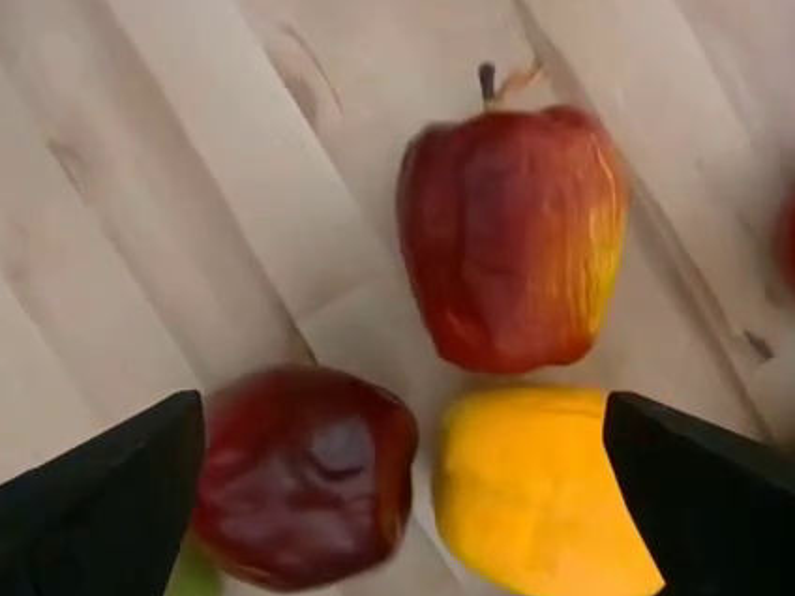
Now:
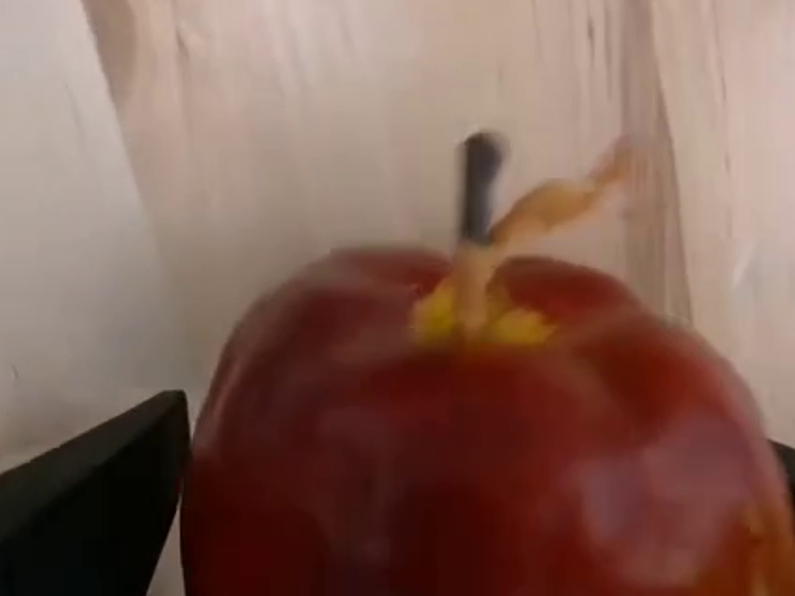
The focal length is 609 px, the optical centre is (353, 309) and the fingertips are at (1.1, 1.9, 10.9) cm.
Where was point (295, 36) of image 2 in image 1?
[383, 76]
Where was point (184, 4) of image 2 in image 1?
[331, 77]
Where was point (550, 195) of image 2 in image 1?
[517, 75]
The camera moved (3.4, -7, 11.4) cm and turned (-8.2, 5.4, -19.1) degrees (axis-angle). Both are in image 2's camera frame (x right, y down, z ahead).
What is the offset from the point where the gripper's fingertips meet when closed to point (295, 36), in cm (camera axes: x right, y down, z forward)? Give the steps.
Same point in image 1: (383, 76)
Lens distortion: small
Corrected for the turn = (383, 76) rotated by (8.2, -5.4, 19.1) degrees = (421, -12)
Parallax in x = 421 − 295 = 126 px
Pixels from centre = 421 − 353 = 68 px
Depth = (focal length × move right − pixels from centre × move ahead) / parallax = (609 × 3.4 − 68 × 11.4) / 126 = (2070.6 − 775.2) / 126 = 1295.4 / 126 = 10.3 cm
Right of the camera = (x − centre x) × depth / focal length = (295 − 353) × 10.3 / 609 = -1.0 cm
Down from the camera = (y − centre y) × depth / focal length = (36 − 309) × 10.3 / 609 = -4.6 cm
Offset = (right, down, depth) − fingertips = (-1.0, -4.6, 10.3) − (1.1, 1.9, 10.9) = (-2.1, -6.5, -0.6) cm
Between the fingers? no
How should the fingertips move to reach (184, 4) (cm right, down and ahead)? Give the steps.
Same point in image 1: (331, 77)
Lens distortion: small
Corrected for the turn = (331, 77) rotated by (8.2, -5.4, 19.1) degrees = (369, -32)
Parallax in x = 369 − 184 = 185 px
Pixels from centre = 369 − 353 = 16 px
Depth = (focal length × move right − pixels from centre × move ahead) / parallax = (609 × 3.4 − 16 × 11.4) / 185 = (2070.6 − 182.4) / 185 = 1888.2 / 185 = 10.2 cm
Right of the camera = (x − centre x) × depth / focal length = (184 − 353) × 10.2 / 609 = -2.8 cm
Down from the camera = (y − centre y) × depth / focal length = (4 − 309) × 10.2 / 609 = -5.1 cm
Offset = (right, down, depth) − fingertips = (-2.8, -5.1, 10.2) − (1.1, 1.9, 10.9) = (-3.9, -7.0, -0.7) cm
Between the fingers? no
